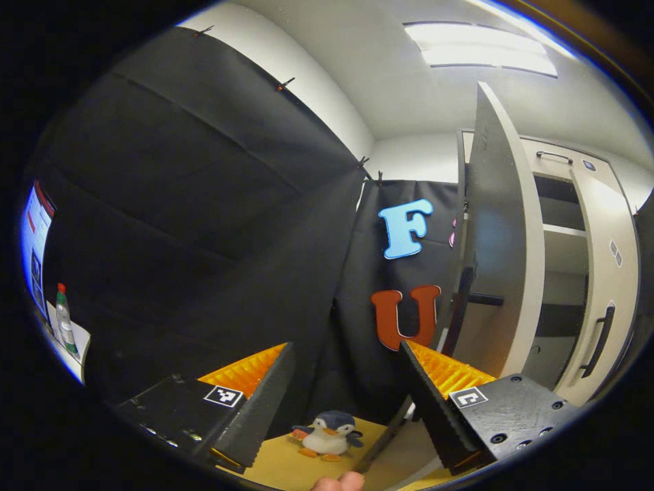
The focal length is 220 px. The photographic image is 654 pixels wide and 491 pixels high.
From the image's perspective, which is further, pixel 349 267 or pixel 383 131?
pixel 383 131

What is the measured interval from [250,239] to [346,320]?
0.632 m

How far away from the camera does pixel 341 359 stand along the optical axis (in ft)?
3.063

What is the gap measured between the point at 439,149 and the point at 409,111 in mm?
483

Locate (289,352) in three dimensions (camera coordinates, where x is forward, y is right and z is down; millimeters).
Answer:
(133, -28, 82)

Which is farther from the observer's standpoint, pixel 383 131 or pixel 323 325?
pixel 383 131

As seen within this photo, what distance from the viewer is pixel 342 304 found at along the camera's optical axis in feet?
3.409

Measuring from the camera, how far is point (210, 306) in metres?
0.563

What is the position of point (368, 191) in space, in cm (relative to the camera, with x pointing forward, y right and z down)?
(138.4, 26.6, -40.3)

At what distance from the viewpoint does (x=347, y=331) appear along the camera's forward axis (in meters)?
0.971

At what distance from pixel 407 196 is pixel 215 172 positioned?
1058mm

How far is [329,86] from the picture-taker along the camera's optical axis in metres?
1.254

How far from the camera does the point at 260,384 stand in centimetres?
8.5

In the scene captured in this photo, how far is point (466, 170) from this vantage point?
1.270 ft

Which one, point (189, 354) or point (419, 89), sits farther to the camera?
point (419, 89)

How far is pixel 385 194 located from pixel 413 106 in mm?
1055

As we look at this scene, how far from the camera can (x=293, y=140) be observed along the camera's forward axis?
2.313 feet

